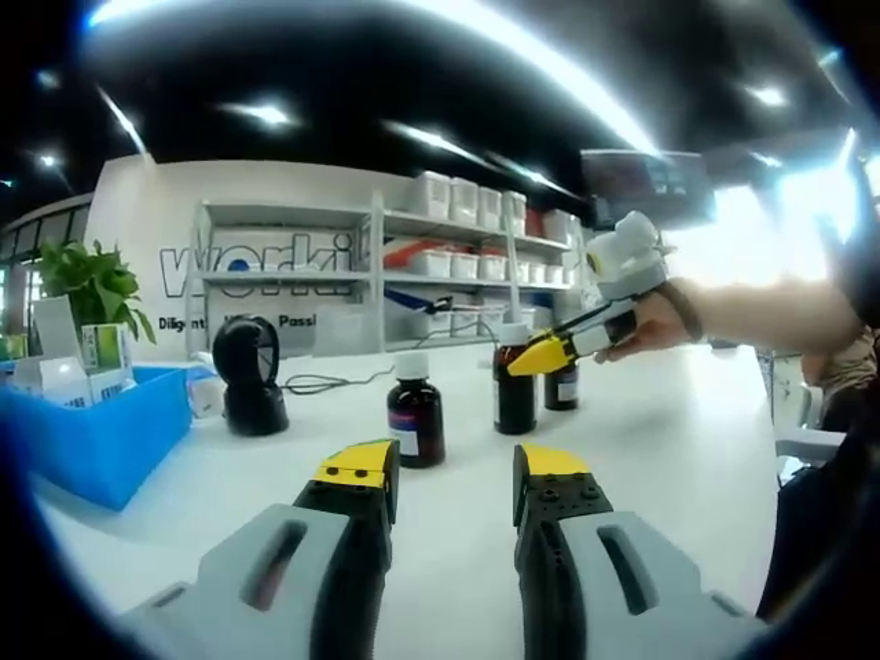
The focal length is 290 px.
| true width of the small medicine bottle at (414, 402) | 44 mm |
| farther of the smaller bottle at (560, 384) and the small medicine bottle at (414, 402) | the smaller bottle |
